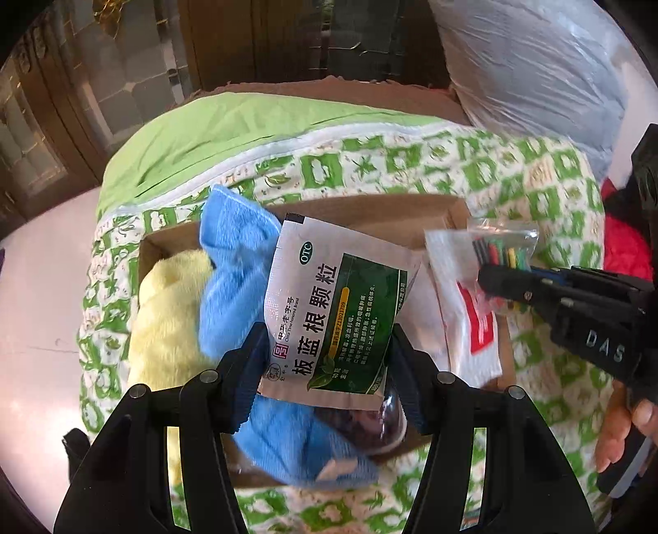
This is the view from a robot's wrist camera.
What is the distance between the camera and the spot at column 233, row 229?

18.0 centimeters.

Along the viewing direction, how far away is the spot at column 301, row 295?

9.9 centimeters.

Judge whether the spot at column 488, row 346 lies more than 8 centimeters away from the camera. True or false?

True.

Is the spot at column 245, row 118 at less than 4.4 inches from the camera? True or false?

False.

